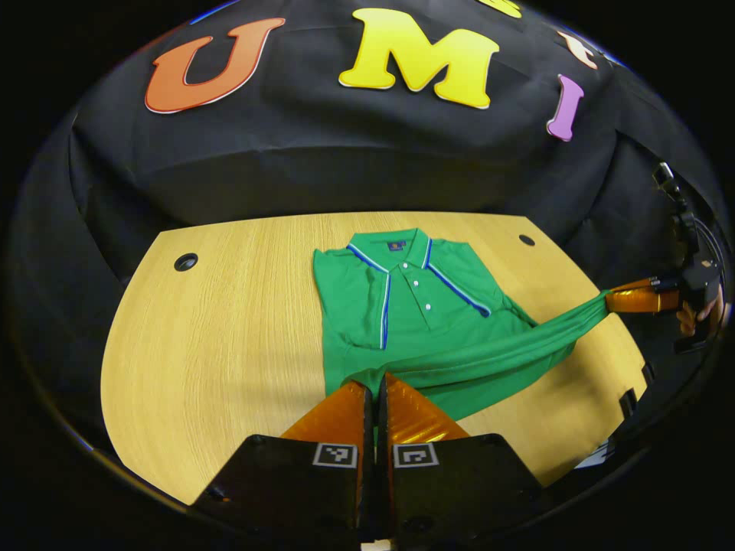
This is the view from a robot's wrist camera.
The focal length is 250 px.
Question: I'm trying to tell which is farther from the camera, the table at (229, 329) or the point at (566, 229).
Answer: point at (566, 229)

